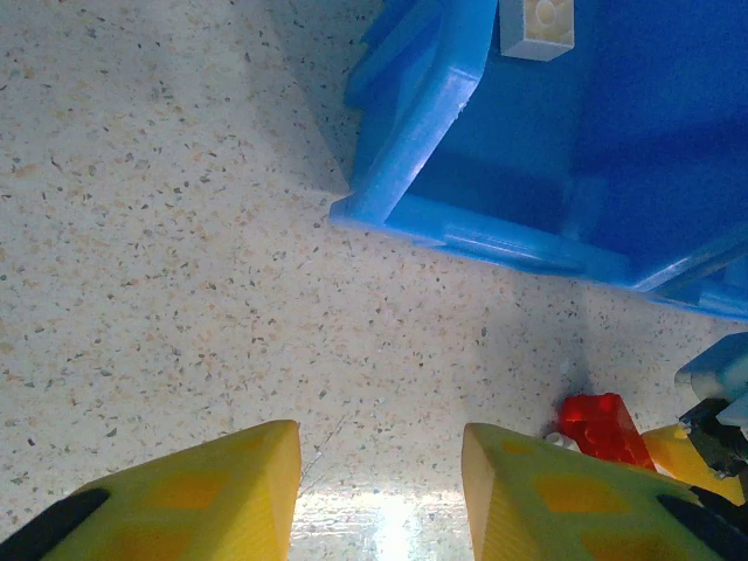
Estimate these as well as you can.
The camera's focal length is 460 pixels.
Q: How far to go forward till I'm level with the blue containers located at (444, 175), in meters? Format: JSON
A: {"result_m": 0.168}
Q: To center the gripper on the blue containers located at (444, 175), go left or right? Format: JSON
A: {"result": "right"}
